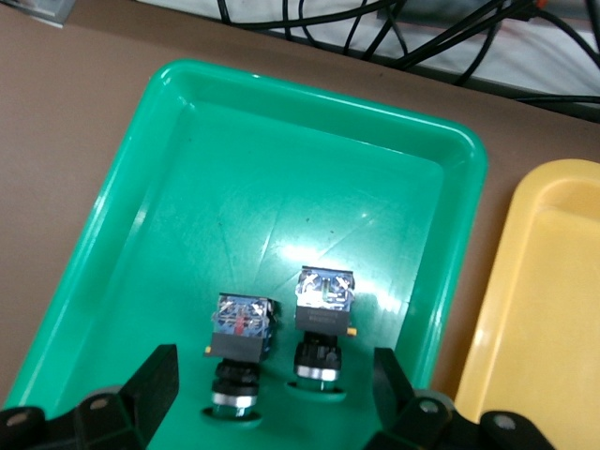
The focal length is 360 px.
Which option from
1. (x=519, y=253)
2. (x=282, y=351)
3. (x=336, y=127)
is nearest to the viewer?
(x=519, y=253)

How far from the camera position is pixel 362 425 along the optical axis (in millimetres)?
232

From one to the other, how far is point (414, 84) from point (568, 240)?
15.4cm

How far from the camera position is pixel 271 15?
306 mm

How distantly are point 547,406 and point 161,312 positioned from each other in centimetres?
26.0

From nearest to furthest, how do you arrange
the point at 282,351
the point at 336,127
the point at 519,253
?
1. the point at 519,253
2. the point at 282,351
3. the point at 336,127

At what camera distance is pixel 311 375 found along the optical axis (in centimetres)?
21.2

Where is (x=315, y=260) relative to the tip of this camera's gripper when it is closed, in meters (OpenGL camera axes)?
(0.020, 0.036, -0.093)

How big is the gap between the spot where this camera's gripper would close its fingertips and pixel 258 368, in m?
0.076

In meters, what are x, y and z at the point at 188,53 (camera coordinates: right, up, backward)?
(-0.097, 0.147, -0.307)

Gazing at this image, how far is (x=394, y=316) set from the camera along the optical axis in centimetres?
24.3

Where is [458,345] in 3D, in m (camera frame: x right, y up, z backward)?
(0.102, -0.077, -0.235)

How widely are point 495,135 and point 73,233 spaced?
12.95 inches

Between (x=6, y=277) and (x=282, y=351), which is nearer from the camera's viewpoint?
(x=282, y=351)

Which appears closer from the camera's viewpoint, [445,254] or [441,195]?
[445,254]

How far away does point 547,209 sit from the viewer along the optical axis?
0.801 ft

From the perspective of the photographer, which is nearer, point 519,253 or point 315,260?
point 519,253

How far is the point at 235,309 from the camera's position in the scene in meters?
0.226

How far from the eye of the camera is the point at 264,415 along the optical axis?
0.792 ft

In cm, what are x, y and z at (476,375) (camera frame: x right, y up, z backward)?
(10.0, -8.5, -20.6)

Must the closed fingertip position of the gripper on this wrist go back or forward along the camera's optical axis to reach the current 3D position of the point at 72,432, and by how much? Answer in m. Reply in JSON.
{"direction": "back", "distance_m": 0.065}

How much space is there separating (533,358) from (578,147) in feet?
0.491

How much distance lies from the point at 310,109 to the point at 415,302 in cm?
15.3

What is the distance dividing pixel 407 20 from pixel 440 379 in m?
0.267

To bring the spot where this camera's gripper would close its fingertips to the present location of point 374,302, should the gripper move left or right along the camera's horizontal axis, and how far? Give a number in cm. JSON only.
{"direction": "right", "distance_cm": 6.0}

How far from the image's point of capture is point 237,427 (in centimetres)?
21.7

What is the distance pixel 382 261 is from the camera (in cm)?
25.1
